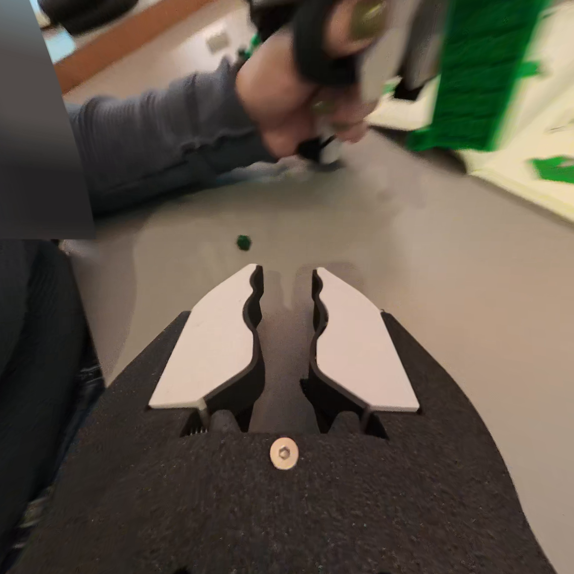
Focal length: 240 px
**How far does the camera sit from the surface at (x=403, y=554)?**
Approximately 3.8 centimeters.

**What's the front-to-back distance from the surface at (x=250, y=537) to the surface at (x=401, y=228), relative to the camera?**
Approximately 13.5 centimeters.

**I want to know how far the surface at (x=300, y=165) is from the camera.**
Approximately 21.7 centimeters.

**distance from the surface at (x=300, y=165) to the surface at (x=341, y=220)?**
Approximately 7.2 centimeters.

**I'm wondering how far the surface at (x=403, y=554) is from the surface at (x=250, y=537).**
Approximately 2.4 centimeters.

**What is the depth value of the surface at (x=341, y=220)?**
Approximately 18.6 centimeters.

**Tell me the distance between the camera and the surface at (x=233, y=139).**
Approximately 17.8 centimeters.

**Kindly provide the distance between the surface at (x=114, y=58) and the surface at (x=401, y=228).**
Approximately 50.5 centimeters.

